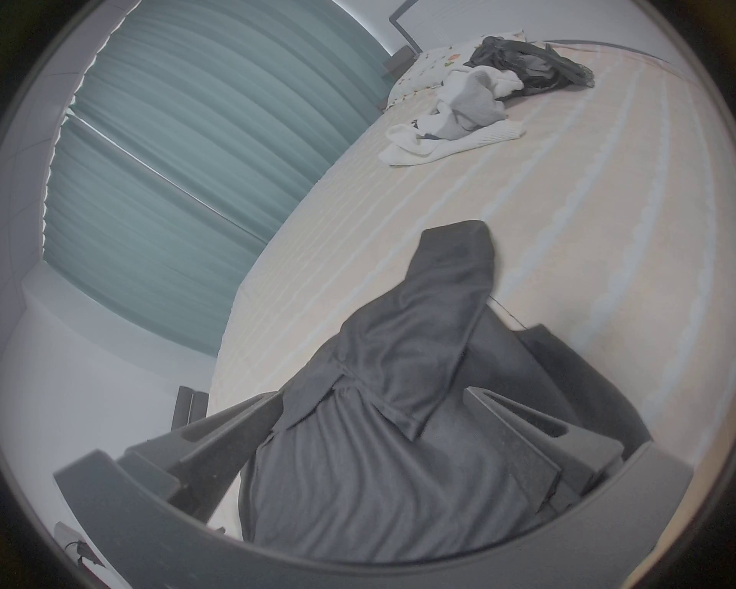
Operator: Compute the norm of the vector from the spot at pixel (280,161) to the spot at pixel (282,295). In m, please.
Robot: 1.19
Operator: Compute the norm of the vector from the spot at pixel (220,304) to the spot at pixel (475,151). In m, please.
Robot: 2.16
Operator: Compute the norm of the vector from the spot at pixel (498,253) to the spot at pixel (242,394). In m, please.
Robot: 0.62
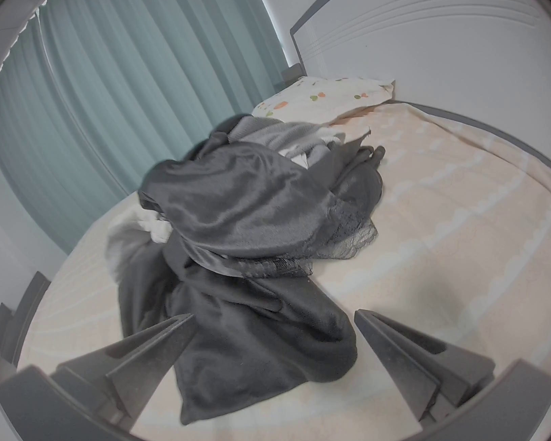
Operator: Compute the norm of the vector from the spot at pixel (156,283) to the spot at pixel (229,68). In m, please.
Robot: 1.46
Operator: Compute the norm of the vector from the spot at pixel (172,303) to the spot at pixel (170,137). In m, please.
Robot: 1.47
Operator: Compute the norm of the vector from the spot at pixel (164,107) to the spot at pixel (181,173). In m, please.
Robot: 1.40
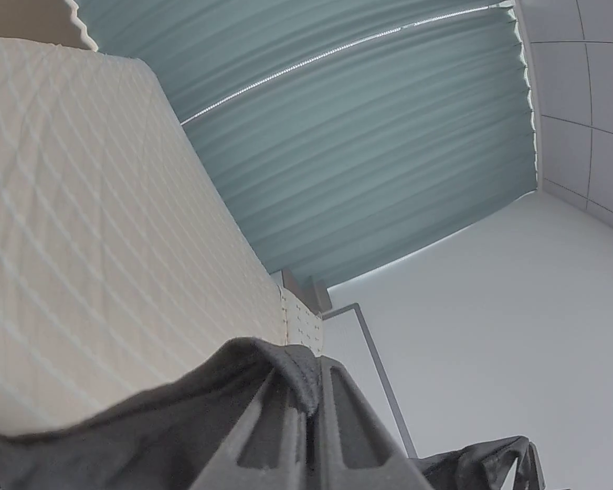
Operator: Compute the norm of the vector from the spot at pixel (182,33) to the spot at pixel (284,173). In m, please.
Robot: 1.13
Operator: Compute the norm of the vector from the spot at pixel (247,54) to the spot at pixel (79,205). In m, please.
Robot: 1.39
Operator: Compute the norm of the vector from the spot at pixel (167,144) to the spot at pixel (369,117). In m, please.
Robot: 1.27
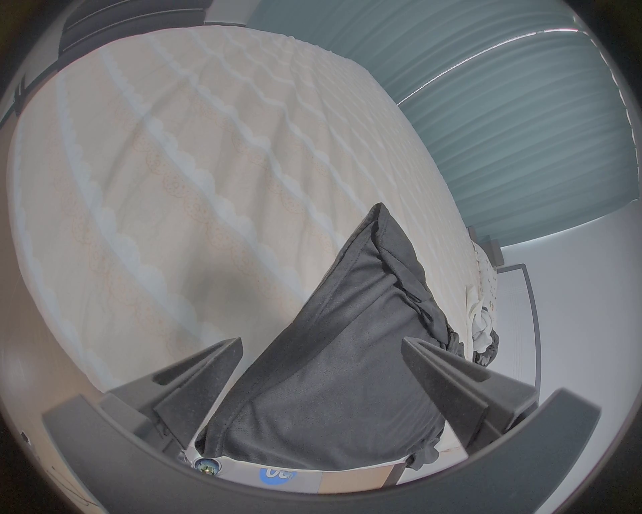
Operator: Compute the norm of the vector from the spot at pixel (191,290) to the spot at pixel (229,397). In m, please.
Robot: 0.08
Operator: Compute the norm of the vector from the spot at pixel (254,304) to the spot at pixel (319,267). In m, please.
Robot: 0.07
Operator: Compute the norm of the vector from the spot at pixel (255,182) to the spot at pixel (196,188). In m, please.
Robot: 0.05
